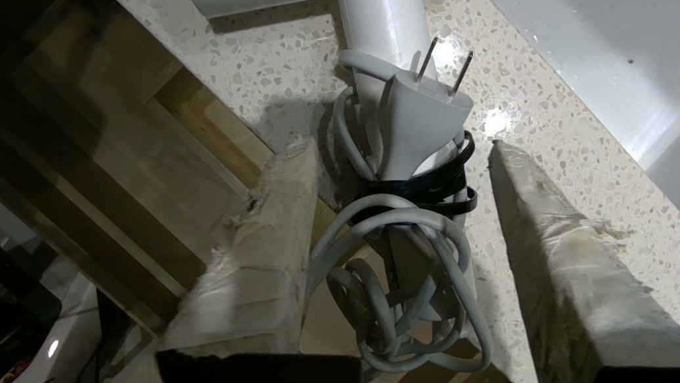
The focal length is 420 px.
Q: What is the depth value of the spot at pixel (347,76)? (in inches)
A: Roughly 8.1 inches.
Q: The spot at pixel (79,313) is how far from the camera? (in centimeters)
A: Its depth is about 80.9 centimeters.
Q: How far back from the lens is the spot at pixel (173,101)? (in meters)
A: The spot at pixel (173,101) sits about 0.753 meters away.
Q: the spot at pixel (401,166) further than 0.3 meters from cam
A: nope
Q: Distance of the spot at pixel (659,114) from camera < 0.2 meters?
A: nope
